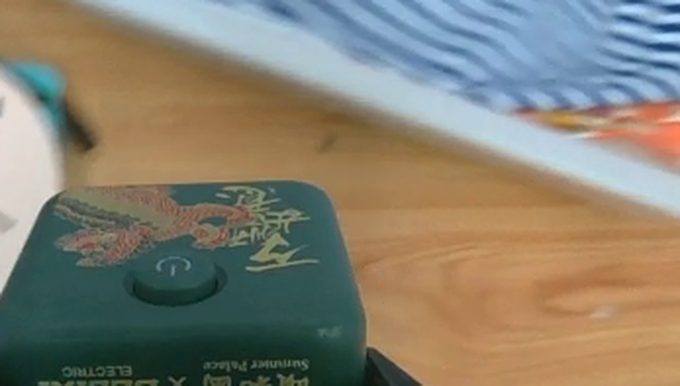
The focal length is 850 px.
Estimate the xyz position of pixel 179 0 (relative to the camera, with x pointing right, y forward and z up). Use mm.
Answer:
(-52, 269, 61)

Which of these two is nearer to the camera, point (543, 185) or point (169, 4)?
point (169, 4)

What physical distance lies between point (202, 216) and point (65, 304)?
0.110ft

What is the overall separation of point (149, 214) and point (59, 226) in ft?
0.051

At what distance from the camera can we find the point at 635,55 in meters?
0.365

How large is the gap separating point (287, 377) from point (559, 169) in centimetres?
18.8

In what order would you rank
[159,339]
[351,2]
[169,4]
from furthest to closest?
[351,2] → [169,4] → [159,339]

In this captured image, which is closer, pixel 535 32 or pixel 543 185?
pixel 535 32

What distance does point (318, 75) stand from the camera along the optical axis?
0.277 meters

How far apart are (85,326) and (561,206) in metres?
0.317

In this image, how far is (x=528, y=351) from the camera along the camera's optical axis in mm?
379

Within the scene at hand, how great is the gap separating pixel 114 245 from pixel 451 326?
0.258m

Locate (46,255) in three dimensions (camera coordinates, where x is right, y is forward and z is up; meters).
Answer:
(-0.047, 0.131, -0.010)

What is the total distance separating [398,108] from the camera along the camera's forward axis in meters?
0.281

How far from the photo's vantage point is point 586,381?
1.257 feet

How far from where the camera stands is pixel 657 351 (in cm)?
39.5

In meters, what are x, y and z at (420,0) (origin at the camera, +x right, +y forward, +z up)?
(0.029, 0.342, 0.073)

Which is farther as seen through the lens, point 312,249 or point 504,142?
point 504,142

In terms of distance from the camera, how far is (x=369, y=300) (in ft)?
1.201

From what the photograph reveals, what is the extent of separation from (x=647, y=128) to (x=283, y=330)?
0.936 ft

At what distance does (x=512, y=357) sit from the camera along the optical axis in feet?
1.235

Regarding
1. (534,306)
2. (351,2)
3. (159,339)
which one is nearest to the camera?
(159,339)

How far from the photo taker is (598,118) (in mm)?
359
